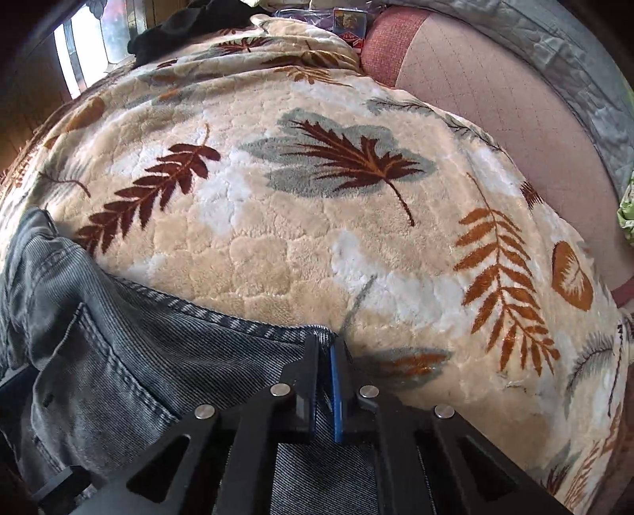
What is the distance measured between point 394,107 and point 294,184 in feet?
0.65

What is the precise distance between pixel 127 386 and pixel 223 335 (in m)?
0.06

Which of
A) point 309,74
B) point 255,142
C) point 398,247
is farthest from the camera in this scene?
point 309,74

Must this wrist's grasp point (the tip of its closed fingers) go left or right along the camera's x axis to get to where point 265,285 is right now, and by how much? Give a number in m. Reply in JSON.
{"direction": "left", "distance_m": 0.032}

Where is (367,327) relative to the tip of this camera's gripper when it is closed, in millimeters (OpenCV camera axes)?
(25, -10, 3)

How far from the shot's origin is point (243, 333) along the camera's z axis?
0.11 metres

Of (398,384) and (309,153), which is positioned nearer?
(398,384)

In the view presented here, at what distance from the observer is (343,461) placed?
0.287ft

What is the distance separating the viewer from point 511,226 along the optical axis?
18.4 cm

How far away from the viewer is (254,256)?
5.38 inches

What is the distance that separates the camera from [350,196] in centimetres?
16.5

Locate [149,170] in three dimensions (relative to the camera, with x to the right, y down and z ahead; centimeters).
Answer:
(-14.1, -8.9, 14.9)

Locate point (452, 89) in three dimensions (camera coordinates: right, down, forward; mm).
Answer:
(204, -296, 251)

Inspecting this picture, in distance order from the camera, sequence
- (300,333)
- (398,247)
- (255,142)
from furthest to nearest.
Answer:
(255,142)
(398,247)
(300,333)

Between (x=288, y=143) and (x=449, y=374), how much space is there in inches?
8.24

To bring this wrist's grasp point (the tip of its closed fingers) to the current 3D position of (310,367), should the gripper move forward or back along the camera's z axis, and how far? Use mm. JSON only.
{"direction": "back", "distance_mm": 39}

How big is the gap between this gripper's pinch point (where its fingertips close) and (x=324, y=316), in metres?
0.02

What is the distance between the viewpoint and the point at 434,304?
144 mm

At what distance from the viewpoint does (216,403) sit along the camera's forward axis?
87 mm

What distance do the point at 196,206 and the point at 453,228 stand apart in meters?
0.19

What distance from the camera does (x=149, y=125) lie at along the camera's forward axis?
15.8 cm

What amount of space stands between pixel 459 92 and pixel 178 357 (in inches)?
17.94

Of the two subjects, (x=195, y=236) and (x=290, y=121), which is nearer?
(x=195, y=236)

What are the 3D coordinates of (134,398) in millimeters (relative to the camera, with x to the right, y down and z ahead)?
(-88, 56, 80)

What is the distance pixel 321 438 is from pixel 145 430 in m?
0.09

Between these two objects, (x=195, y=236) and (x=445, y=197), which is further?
(x=445, y=197)

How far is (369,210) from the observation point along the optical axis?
163 mm
